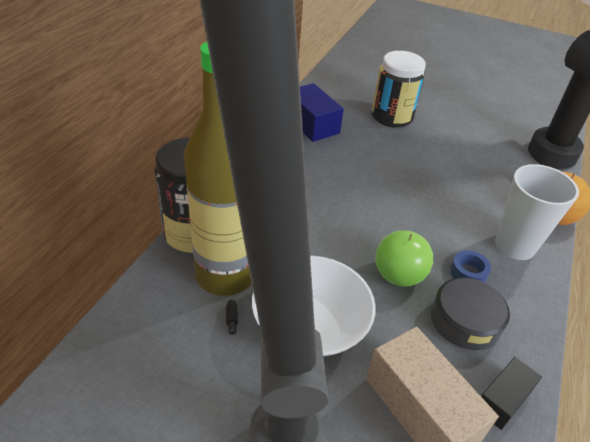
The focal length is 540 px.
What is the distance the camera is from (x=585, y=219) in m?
2.135

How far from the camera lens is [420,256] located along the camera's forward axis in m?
0.643

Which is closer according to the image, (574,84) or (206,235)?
(206,235)

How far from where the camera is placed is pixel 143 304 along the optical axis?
63.8cm

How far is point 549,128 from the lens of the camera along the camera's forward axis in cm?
87.8

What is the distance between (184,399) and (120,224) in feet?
1.847

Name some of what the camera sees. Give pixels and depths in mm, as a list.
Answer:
- box (510, 390): 553 mm
- jar (398, 88): 887 mm
- cup (532, 212): 665 mm
- plug (231, 316): 618 mm

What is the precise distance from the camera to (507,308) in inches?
24.65

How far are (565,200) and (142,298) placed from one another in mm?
542

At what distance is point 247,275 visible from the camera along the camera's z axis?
648 mm

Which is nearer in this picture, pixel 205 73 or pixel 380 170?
pixel 205 73

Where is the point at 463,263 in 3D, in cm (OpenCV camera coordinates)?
(22.4, 5.6, 71.7)

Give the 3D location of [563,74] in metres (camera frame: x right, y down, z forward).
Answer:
(0.564, -0.309, 1.134)

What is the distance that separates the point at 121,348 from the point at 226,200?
207mm

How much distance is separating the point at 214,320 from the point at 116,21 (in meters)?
0.512

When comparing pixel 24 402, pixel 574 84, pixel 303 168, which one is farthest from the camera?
pixel 574 84

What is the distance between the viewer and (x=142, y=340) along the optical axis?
602mm

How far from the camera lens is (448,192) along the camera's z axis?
82.5 centimetres
